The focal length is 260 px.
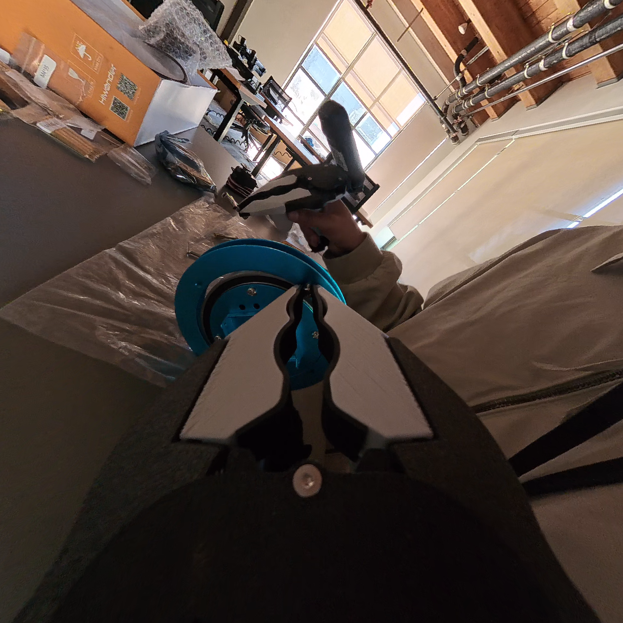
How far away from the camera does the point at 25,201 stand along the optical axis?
185mm

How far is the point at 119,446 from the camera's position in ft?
0.202

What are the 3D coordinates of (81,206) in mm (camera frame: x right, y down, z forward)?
(-191, -87, 217)

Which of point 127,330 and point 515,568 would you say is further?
point 127,330

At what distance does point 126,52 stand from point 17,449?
371 millimetres

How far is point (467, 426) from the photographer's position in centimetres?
6.6

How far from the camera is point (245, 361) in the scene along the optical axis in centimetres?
8.4

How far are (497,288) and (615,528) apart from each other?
7.81 inches

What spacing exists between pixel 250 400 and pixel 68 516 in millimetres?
113

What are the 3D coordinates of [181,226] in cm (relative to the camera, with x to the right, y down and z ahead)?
(-14.8, -9.7, 29.7)

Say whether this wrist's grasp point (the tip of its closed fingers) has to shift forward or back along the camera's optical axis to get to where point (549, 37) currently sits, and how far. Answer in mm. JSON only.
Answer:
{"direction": "forward", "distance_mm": 2268}

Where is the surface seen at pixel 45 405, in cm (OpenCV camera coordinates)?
(-12.9, 4.6, 12.7)

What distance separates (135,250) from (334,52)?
6571 mm

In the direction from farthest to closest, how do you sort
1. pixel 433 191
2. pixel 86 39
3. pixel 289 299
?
pixel 433 191
pixel 86 39
pixel 289 299

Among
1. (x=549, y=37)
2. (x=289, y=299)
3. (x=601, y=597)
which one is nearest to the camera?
(x=289, y=299)

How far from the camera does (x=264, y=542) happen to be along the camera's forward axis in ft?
0.143

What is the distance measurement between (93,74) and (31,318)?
30.0 centimetres

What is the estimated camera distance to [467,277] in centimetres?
34.9

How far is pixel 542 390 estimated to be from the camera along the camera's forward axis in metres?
0.195

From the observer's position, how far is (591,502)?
166 mm

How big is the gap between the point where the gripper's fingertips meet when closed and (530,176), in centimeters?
373.1

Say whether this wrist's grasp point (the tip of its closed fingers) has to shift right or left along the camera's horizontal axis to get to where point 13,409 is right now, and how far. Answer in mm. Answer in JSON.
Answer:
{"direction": "left", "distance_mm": 135}

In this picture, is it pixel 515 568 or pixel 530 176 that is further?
pixel 530 176

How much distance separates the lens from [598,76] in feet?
8.559

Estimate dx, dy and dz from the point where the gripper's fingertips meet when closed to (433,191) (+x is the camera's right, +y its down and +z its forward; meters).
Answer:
(2.191, -2.141, 4.547)

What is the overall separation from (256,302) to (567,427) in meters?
0.217

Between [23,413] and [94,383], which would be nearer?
[23,413]
